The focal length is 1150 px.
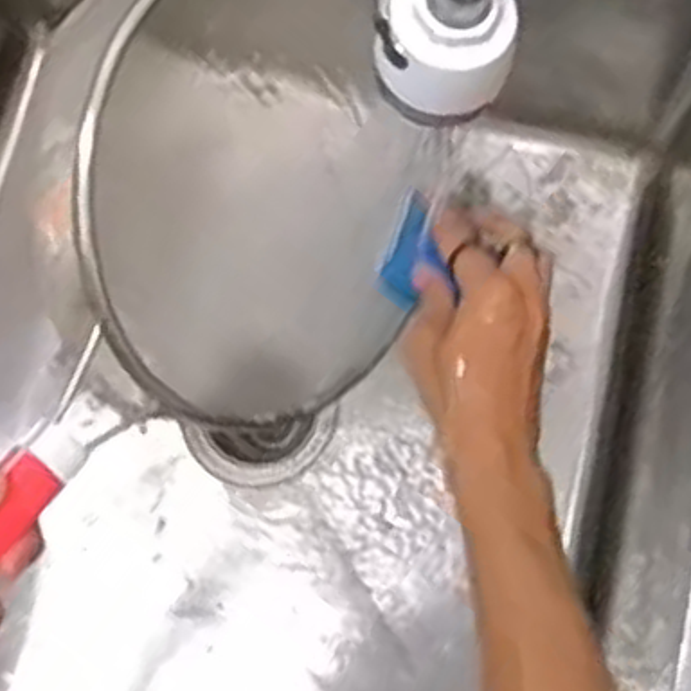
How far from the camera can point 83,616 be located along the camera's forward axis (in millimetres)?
827

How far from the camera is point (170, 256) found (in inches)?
32.79

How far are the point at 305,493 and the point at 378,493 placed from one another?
53 millimetres

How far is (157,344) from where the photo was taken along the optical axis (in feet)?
2.779

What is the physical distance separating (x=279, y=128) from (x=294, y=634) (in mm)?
351

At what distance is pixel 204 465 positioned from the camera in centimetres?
84.6

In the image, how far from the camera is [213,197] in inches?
32.36

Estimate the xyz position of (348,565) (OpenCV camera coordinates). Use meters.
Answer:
(0.003, 0.153, 0.827)

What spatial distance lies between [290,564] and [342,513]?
1.96 inches

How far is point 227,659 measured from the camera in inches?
32.28

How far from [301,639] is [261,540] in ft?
0.238

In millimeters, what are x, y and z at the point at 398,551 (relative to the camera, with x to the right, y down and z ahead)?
(38, 143, 826)

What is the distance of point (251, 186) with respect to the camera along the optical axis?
0.821 metres

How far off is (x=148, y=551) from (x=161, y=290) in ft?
0.603

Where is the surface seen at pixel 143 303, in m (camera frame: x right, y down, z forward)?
(-0.146, -0.032, 0.839)

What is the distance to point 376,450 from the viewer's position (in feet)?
2.772

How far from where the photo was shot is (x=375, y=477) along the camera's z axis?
841 mm
